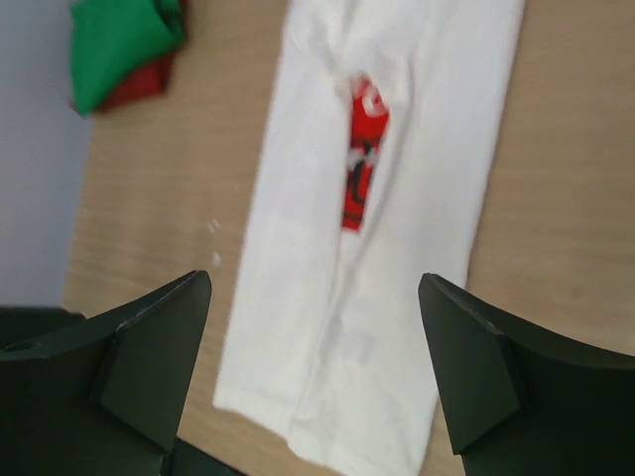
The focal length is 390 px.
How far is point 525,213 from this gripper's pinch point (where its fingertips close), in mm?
219

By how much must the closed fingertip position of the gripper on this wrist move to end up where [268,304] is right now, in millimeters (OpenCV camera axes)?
(-50, 53, 259)

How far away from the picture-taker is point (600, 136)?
27.4cm

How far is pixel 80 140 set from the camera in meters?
0.64

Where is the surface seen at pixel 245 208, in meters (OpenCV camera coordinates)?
(-0.083, -0.032, 0.438)

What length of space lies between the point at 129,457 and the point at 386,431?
28.7 cm

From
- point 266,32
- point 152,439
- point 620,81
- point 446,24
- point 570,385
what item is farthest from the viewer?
point 266,32

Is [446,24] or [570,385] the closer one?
[570,385]

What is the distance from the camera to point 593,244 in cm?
27.0

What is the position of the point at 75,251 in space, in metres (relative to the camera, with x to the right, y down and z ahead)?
(-0.386, 0.022, 0.612)

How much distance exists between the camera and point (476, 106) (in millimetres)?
318

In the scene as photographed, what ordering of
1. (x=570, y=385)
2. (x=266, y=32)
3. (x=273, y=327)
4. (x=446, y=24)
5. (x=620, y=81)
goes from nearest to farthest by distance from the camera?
(x=570, y=385) < (x=620, y=81) < (x=446, y=24) < (x=273, y=327) < (x=266, y=32)

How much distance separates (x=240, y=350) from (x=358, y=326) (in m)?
0.14

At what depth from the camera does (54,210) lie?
27.33 inches

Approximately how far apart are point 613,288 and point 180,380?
283mm

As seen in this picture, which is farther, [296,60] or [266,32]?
[266,32]

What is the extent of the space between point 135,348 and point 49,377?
0.03 meters

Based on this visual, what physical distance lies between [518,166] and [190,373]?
280 millimetres

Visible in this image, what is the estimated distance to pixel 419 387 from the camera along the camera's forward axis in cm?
32.2

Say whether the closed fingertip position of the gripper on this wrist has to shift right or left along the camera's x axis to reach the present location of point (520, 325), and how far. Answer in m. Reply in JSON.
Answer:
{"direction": "right", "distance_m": 0.052}

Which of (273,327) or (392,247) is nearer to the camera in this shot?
(392,247)

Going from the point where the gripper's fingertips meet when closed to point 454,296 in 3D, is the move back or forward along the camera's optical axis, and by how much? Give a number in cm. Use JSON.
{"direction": "back", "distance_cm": 3.1}

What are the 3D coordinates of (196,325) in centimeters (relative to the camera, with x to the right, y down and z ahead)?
(-4.3, 3.1, 13.7)

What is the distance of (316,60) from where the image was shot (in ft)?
1.32

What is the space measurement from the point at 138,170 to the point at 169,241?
0.13 meters

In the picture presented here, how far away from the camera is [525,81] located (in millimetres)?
303

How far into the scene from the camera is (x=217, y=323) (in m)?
0.44
